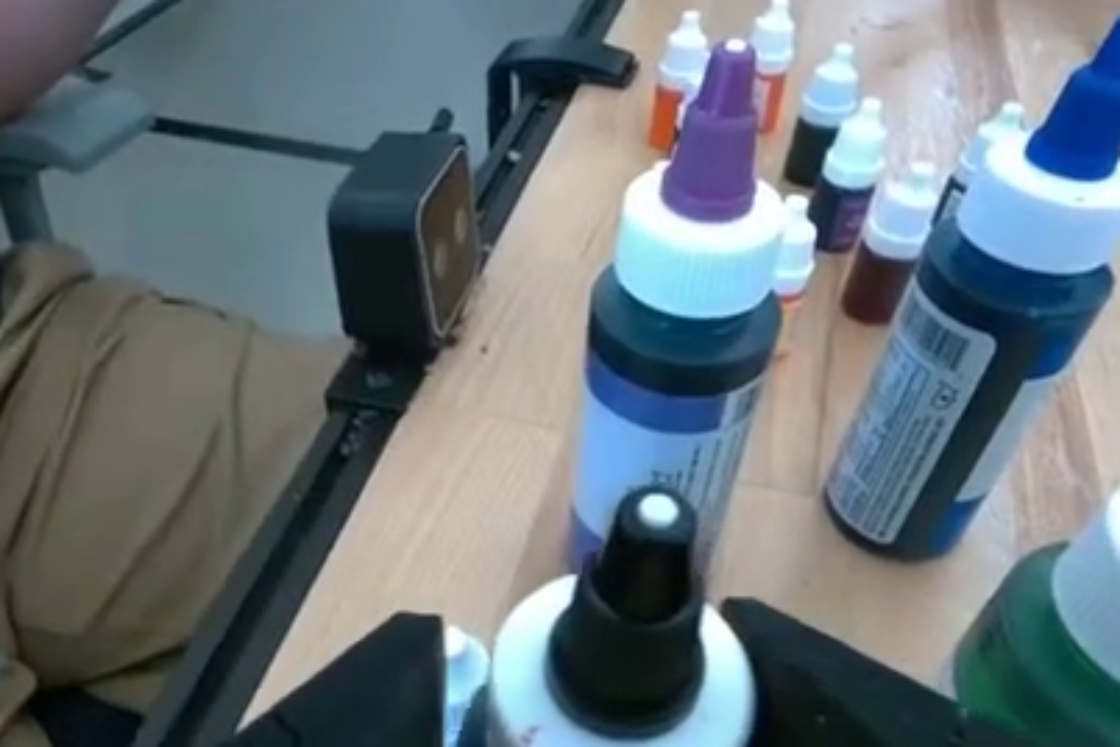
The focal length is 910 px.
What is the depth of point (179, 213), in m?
1.770
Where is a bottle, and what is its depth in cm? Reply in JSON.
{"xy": [1009, 291], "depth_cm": 16.6}
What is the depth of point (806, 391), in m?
0.261
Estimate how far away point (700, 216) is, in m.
0.145
